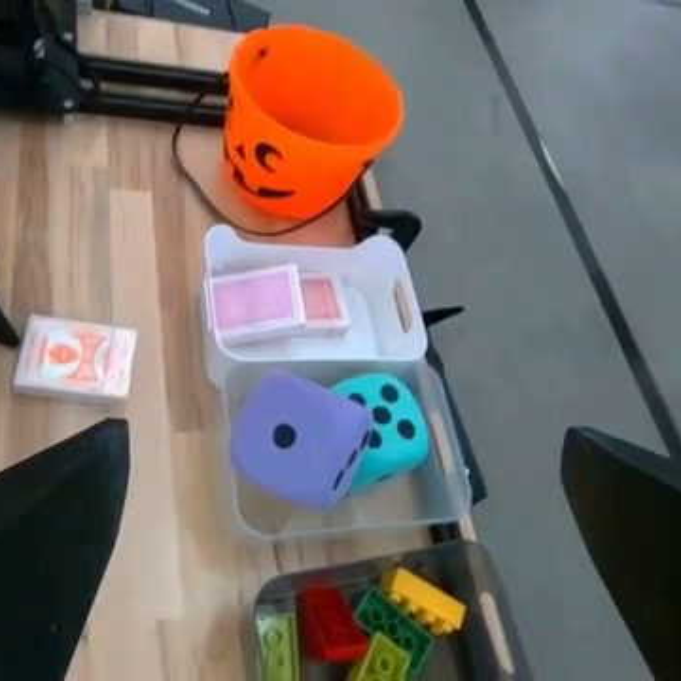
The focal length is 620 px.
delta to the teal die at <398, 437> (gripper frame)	Right: 0.075 m, down: 0.191 m, forward: 0.344 m
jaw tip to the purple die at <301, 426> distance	0.314 m
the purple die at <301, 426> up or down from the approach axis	Down
